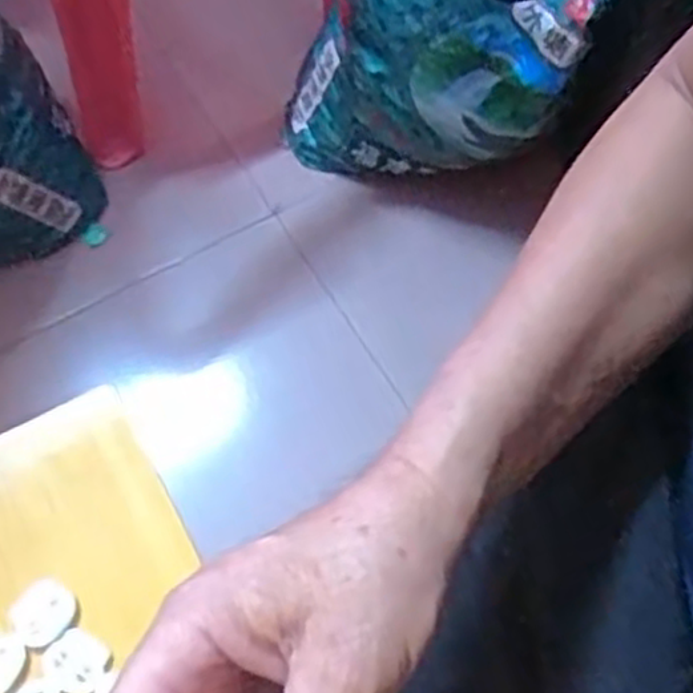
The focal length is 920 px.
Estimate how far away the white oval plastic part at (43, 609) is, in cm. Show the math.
Edge pixels: (19, 640), (72, 591)
True size ≈ 2.6 cm
Apparent size = sqrt((72 - 19)^2 + (640 - 591)^2) = 72 px
Depth = focal length * true size / apparent size = 920 * 2.6 / 72 = 33.2 cm
